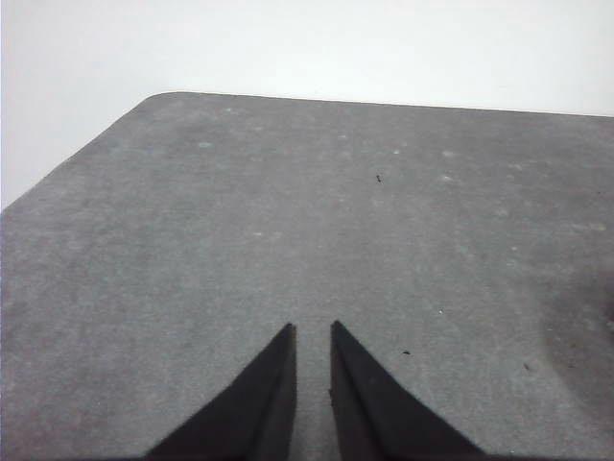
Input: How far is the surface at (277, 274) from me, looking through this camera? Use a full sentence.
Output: The distance between the lens and the surface at (277, 274) is 33.6 cm.
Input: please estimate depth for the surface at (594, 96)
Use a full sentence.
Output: The distance from the camera to the surface at (594, 96) is 71.4 cm.
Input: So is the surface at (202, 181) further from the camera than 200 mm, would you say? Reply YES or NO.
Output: YES
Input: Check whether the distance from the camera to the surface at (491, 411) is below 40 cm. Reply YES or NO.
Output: YES
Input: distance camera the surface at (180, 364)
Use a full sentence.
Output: In this image, the depth of the surface at (180, 364) is roughly 26.0 cm.
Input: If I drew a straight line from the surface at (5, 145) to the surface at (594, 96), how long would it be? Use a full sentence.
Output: Taking depth into account, the surface at (5, 145) and the surface at (594, 96) are 98.5 cm apart.
